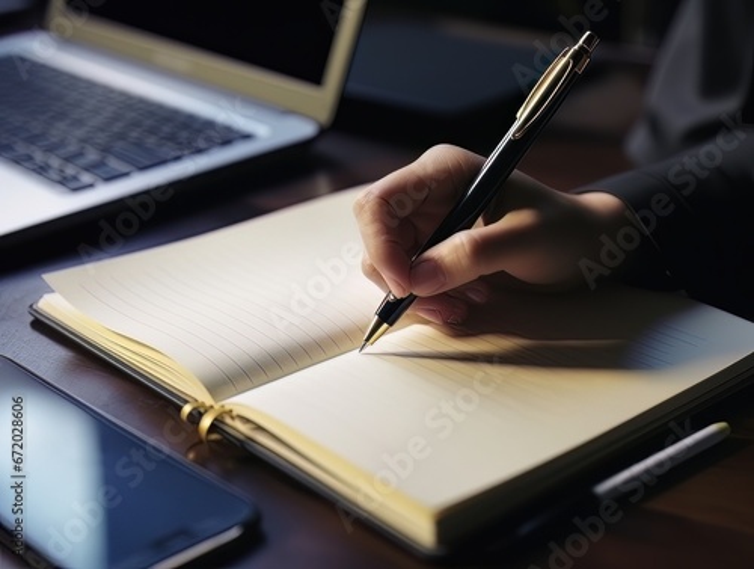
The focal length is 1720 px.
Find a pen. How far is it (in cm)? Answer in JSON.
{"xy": [498, 165], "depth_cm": 57.8}
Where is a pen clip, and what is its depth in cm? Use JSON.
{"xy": [554, 83], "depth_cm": 57.9}
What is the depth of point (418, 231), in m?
0.611
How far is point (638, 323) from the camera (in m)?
0.578
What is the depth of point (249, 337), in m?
0.564
